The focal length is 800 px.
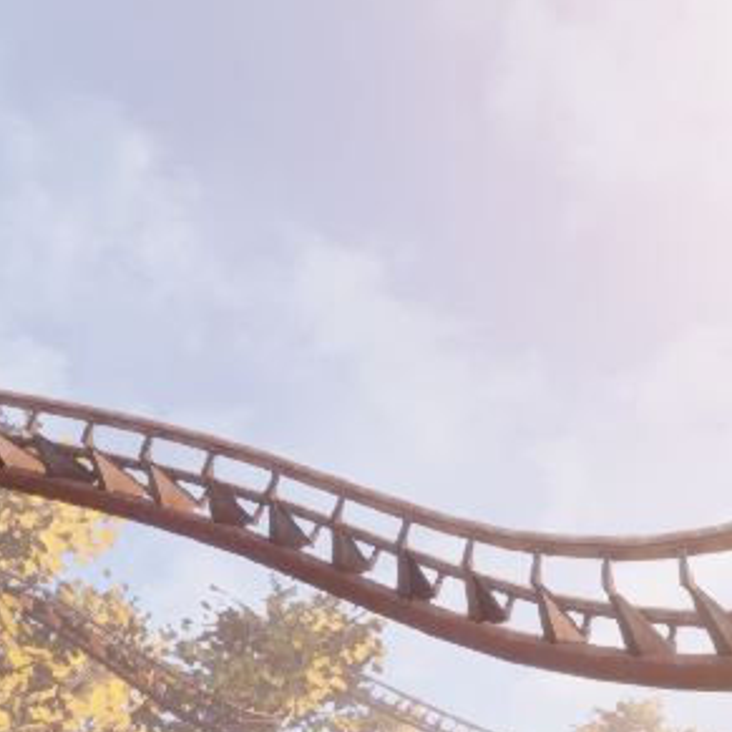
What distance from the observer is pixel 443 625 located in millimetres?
9570

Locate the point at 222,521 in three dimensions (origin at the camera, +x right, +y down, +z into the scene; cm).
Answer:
(-199, 210, 1066)

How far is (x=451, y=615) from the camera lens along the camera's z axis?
963 cm

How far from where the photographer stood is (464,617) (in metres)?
9.59

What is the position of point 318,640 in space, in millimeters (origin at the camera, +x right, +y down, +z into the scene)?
(-2493, 12751, 37518)

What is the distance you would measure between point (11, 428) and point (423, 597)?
48705 millimetres

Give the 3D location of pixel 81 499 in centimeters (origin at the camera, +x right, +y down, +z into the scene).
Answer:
(-412, 193, 1119)

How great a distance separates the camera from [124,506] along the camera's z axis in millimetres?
10999

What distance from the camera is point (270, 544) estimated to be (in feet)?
34.3

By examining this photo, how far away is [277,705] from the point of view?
3635 centimetres

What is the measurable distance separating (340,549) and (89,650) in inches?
1109

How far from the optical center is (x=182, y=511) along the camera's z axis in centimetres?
1085

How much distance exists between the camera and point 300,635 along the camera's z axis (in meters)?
36.0

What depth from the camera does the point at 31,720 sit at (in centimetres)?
4334
